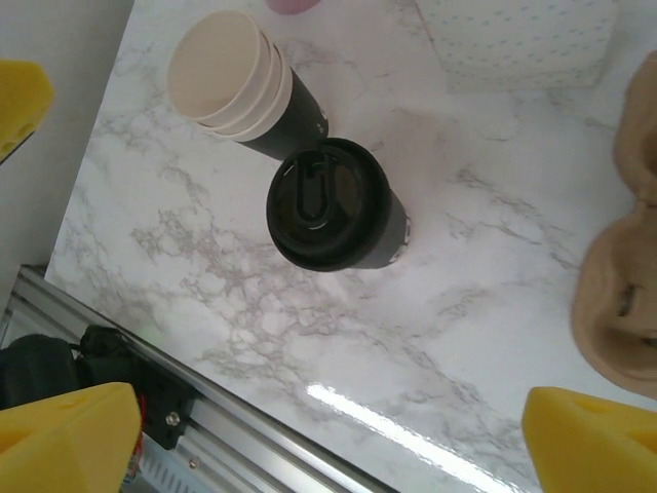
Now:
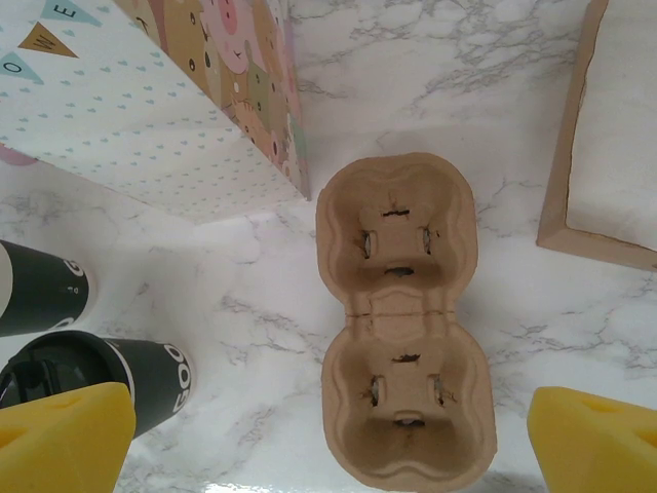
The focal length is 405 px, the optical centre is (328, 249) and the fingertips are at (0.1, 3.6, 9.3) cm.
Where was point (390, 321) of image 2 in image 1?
out of view
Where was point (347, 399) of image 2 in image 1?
[610, 288]
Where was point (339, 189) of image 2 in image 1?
out of view
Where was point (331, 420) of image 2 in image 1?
[584, 303]
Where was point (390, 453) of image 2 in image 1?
[645, 360]
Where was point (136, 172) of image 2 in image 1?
out of view
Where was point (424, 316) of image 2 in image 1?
out of view
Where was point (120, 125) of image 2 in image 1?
out of view
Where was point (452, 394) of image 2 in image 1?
out of view
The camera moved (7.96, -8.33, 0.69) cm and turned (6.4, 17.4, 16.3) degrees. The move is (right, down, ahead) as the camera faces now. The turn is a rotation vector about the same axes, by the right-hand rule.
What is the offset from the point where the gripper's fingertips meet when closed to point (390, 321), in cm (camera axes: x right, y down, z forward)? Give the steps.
Match in image 1: out of view, so can't triangulate
Estimated depth ≈ 26.1 cm
Right of the camera = (x - centre x) * depth / focal length = (390 - 328) * 26.1 / 405 = 4.0 cm
Down from the camera = (y - centre y) * depth / focal length = (321 - 249) * 26.1 / 405 = 4.6 cm
From the fingertips = (right, down, depth) - fingertips = (4.0, 4.6, 26.1) - (0.1, 3.6, 9.3) = (3.9, 1.0, 16.8) cm
If I closed now, would that point be between the fingertips? no
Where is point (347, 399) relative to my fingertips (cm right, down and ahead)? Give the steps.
Match in image 1: (610, 288)
Lens distortion: small
Without the rotation = (610, 288) rotated by (-6.4, -17.4, -16.3) degrees = (463, 271)
Shift in y = 271 - 399 = -128 px
Pixels from centre = 271 - 249 = 22 px
Depth = (focal length * move down - pixels from centre * move ahead) / shift = (405 * (-8.33) - 22 * 0.69) / (-128) = (-3373.65 - 15.18) / (-128) = -3388.83 / (-128) = 26.5 cm
Right of the camera = (x - centre x) * depth / focal length = (347 - 328) * 26.5 / 405 = 1.2 cm
Down from the camera = (y - centre y) * depth / focal length = (399 - 249) * 26.5 / 405 = 9.8 cm
From the fingertips = (right, down, depth) - fingertips = (1.2, 9.8, 26.5) - (0.1, 3.6, 9.3) = (1.1, 6.2, 17.2) cm
If I closed now, would that point be between the fingertips? no
